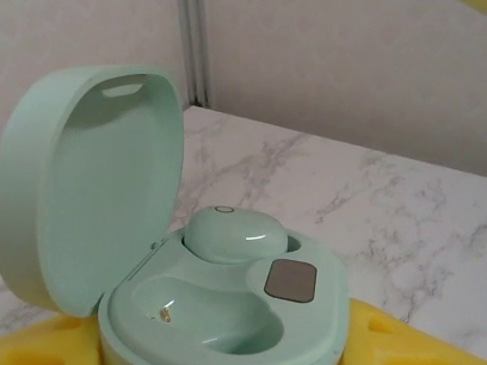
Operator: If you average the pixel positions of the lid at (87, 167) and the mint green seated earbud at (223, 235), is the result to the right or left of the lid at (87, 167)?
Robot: right
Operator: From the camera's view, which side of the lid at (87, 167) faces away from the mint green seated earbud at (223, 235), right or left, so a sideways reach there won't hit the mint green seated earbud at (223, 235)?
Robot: left
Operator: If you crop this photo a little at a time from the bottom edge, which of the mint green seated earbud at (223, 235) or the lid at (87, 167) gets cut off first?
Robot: the mint green seated earbud
